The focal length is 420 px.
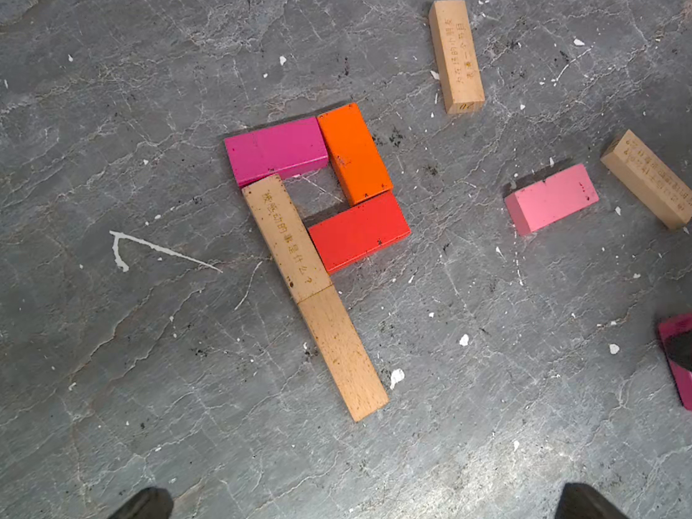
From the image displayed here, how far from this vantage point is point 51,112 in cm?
27.2

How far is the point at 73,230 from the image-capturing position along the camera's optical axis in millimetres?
260

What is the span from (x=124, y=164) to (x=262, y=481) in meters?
0.200

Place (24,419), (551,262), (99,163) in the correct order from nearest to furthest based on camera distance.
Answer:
(24,419) → (99,163) → (551,262)

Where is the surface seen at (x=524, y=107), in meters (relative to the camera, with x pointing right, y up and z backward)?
(0.135, 0.107, -0.314)

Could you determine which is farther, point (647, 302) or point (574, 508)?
point (647, 302)

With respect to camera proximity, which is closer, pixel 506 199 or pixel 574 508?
pixel 574 508

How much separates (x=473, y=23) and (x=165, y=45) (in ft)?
0.729

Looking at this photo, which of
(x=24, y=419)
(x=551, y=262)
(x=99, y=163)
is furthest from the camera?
(x=551, y=262)

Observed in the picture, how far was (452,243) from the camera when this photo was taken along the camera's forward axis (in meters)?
0.286

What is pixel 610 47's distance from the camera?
336 millimetres

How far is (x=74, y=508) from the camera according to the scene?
0.231 m

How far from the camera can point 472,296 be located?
28.0 cm

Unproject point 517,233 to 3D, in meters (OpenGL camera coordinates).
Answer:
(0.123, 0.017, -0.293)

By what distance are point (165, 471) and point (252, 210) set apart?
0.150 meters

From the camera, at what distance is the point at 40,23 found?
283 millimetres

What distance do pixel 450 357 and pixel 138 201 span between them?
0.717 ft

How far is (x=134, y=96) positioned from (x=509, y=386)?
30.2cm

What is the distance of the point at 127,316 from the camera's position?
253mm

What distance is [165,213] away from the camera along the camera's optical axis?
0.268 m

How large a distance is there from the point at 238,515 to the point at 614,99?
386 mm

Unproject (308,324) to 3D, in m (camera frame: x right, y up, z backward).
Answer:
(-0.022, -0.037, -0.249)

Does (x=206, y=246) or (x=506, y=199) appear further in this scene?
(x=506, y=199)
